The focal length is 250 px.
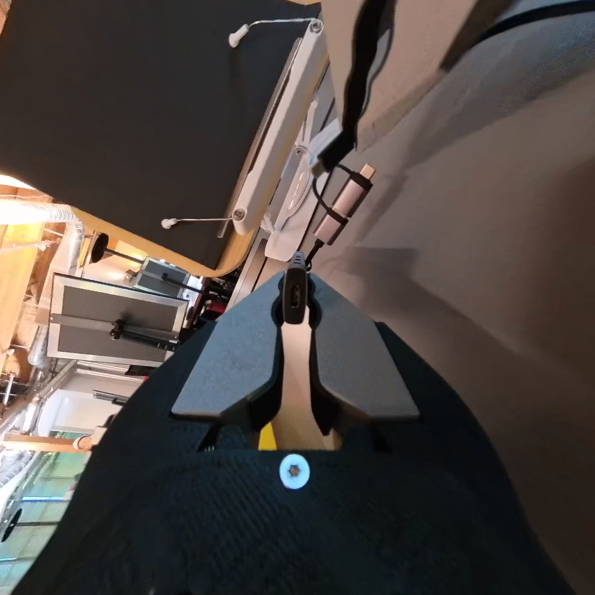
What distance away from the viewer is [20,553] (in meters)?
4.383

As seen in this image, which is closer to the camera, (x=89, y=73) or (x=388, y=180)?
(x=388, y=180)

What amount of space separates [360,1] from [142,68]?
31.3 centimetres

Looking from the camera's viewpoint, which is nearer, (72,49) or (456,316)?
(456,316)

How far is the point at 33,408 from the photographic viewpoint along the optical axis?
478.7 centimetres

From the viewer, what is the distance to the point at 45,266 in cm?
450.3

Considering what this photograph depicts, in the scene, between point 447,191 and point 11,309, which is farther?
point 11,309

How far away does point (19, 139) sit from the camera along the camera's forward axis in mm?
323

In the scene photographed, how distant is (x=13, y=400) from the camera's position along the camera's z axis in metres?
4.896

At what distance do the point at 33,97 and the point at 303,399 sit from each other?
499mm

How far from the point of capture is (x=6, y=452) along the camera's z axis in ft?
15.266

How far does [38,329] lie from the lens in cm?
463.3

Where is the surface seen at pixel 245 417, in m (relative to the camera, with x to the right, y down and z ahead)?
(-0.014, 0.033, 0.068)

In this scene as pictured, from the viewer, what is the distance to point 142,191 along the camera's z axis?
0.282m

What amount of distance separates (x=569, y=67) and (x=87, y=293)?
85.0cm

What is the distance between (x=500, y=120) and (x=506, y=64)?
0.042 m

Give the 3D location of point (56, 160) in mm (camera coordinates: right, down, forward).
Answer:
(-295, -167, 305)

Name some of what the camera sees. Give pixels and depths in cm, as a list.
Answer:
- silver adapter plug (343, 204): 16.8 cm
- black mat (129, 112): 28.6 cm
- white metal stand (277, 129): 24.1 cm
- black plug (331, 151): 14.0 cm
- dark grey hub (293, 301): 9.9 cm
